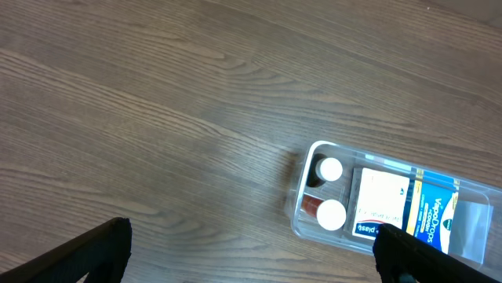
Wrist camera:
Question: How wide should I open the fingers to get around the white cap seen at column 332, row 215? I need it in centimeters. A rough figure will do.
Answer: 3 cm

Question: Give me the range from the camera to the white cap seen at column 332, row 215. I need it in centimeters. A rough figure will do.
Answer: 29 cm

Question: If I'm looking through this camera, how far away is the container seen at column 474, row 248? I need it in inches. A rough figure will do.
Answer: 15 in

